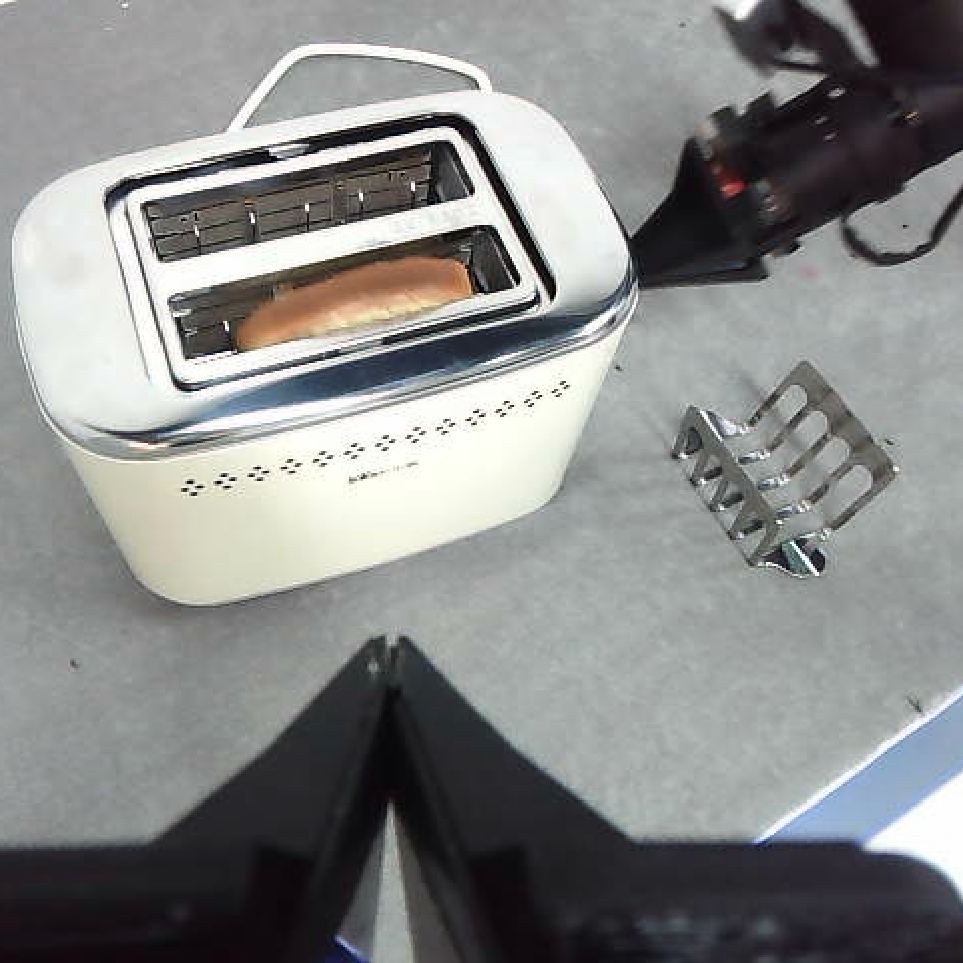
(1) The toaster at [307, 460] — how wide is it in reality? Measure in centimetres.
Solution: 24.6 centimetres.
